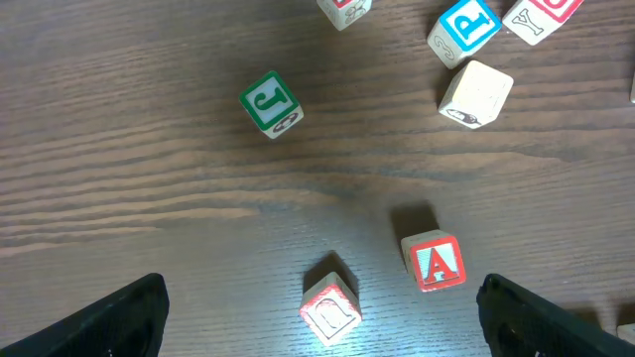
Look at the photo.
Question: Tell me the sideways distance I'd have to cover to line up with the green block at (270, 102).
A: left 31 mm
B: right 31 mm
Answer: A

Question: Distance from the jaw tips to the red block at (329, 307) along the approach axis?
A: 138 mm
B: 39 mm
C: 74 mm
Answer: C

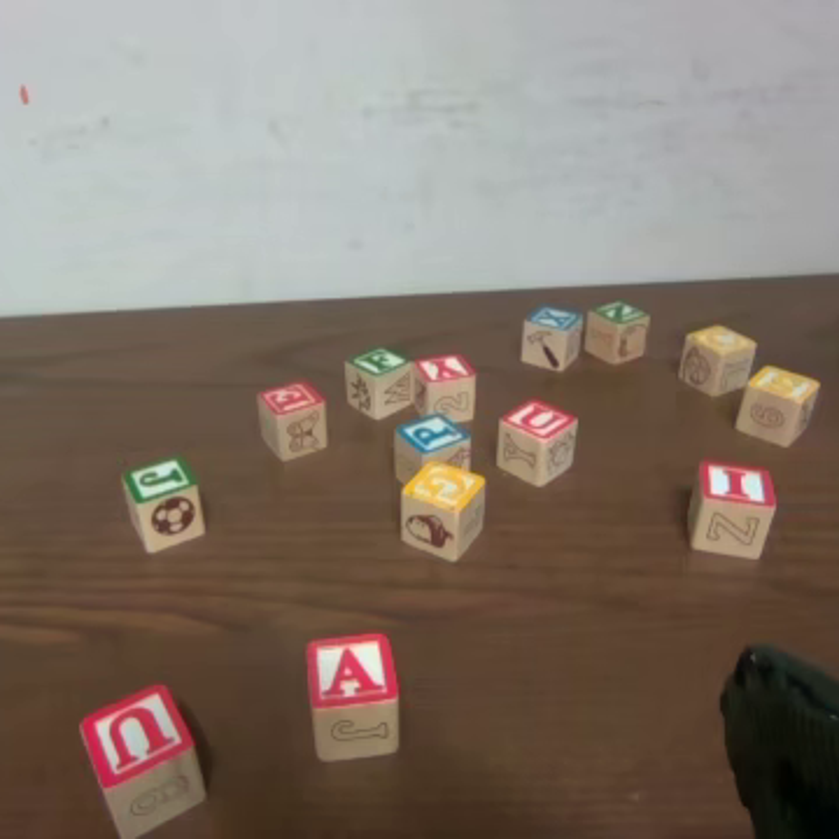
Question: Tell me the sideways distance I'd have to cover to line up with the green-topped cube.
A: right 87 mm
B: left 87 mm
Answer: B

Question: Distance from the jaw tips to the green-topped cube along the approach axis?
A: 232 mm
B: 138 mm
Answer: A

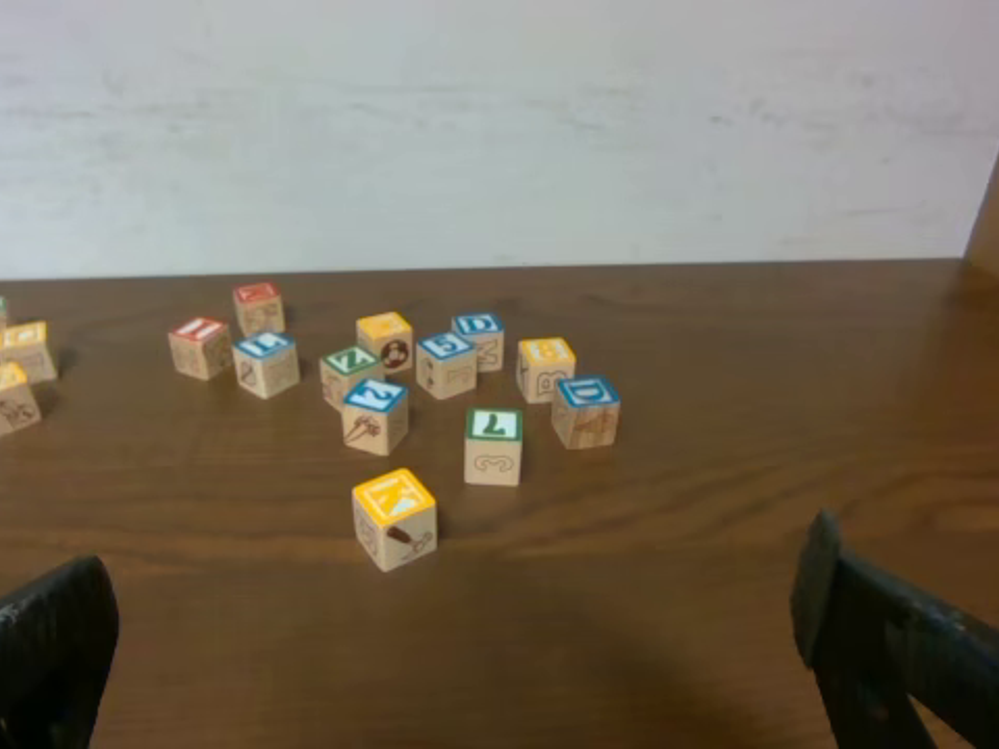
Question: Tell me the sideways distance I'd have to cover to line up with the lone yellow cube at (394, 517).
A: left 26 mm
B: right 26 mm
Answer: A

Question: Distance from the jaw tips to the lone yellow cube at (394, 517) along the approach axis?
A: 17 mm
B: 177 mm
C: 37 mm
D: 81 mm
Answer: B

